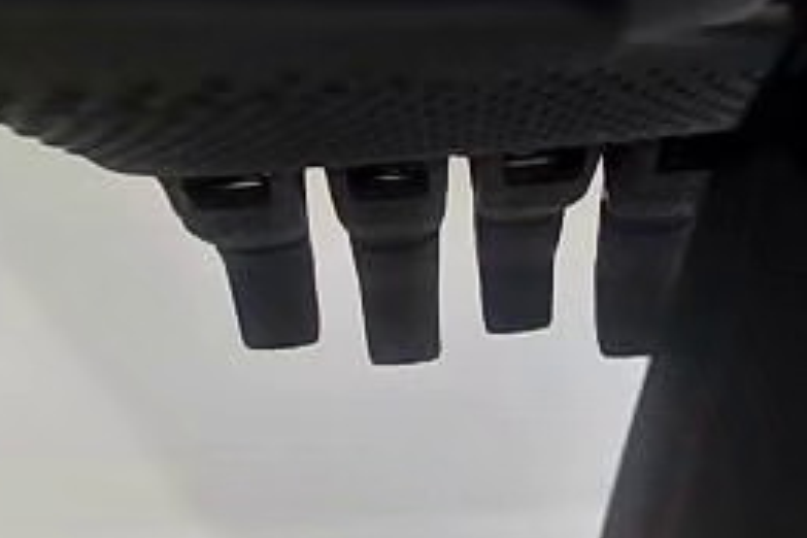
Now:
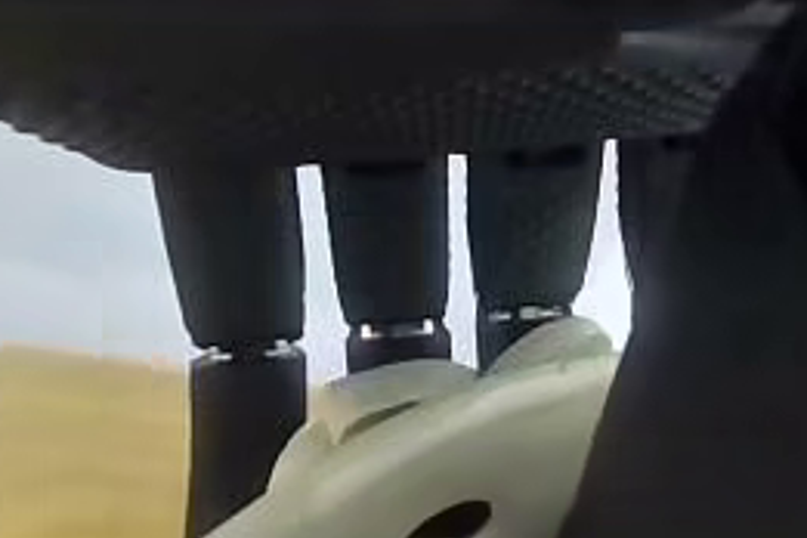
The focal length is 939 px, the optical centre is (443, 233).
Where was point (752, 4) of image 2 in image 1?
on the gripper
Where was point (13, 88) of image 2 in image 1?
on the gripper
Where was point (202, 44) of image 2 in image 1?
on the gripper
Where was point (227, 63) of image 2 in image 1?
on the gripper
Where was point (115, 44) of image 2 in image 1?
on the gripper
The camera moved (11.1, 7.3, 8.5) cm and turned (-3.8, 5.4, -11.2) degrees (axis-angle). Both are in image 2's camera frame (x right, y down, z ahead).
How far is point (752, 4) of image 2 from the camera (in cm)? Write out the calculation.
Match in image 1: it moves with the camera, so can't triangulate
Estimated depth ≈ 6.2 cm
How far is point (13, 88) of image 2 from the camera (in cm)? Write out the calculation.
Match in image 1: it moves with the camera, so can't triangulate
Estimated depth ≈ 7.0 cm
